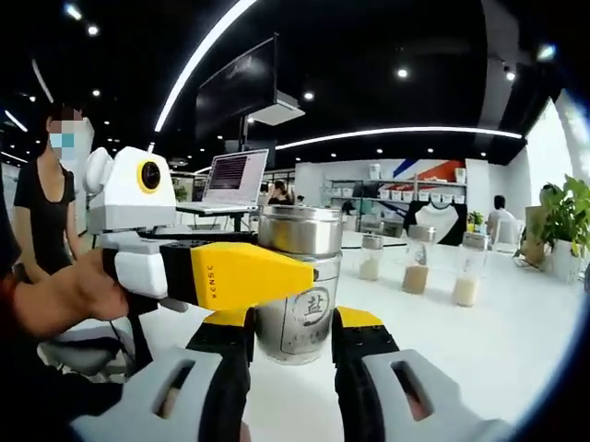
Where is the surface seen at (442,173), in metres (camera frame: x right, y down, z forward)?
(3.825, -1.220, 3.835)

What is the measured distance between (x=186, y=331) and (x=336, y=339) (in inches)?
6.52

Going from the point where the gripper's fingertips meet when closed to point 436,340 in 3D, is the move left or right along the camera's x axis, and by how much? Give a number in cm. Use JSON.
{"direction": "right", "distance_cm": 15.5}

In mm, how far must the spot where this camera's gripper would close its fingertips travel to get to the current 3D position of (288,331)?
44

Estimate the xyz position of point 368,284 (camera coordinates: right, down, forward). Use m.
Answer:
(0.143, 0.122, 0.340)

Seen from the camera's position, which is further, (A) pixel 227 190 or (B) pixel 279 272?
(A) pixel 227 190

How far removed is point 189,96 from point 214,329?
4.109m

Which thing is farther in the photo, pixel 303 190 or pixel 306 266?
pixel 303 190

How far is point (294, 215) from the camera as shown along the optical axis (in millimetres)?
83

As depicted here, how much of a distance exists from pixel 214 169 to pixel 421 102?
3.616 meters

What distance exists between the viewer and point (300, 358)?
0.289 ft

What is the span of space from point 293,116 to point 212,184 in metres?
2.882

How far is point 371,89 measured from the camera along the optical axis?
2565 mm

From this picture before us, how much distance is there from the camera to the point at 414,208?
3.706 feet

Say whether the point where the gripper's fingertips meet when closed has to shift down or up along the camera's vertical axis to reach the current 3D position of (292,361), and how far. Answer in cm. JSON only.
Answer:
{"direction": "down", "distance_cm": 2.3}

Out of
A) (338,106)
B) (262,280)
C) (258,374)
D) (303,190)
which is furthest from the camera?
(303,190)

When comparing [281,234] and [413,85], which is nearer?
[281,234]

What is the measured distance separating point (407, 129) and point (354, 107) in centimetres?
113.3

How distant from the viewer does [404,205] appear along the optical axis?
445.0cm

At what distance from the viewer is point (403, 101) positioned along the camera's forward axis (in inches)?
103.20

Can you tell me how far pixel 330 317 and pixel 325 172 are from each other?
5.790 m

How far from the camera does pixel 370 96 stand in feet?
9.046

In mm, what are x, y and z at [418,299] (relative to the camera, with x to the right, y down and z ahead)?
(212, 133, 259)

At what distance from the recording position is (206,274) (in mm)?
66

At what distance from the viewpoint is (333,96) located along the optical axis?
2.994 metres

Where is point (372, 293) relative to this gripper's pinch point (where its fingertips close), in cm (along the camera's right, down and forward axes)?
(12.6, 6.9, 17.3)

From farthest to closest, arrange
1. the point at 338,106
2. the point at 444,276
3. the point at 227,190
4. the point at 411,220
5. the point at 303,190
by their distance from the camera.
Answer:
the point at 303,190, the point at 338,106, the point at 411,220, the point at 227,190, the point at 444,276
